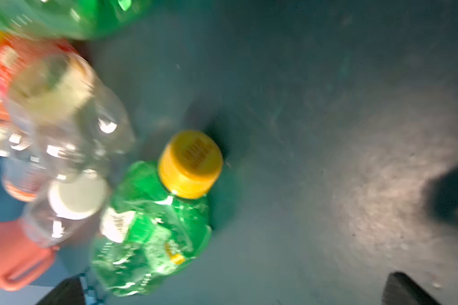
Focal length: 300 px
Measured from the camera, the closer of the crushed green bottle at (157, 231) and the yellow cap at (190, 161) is the yellow cap.
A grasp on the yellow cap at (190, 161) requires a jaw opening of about 3.0 centimeters.
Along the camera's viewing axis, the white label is 19.6 centimeters out.
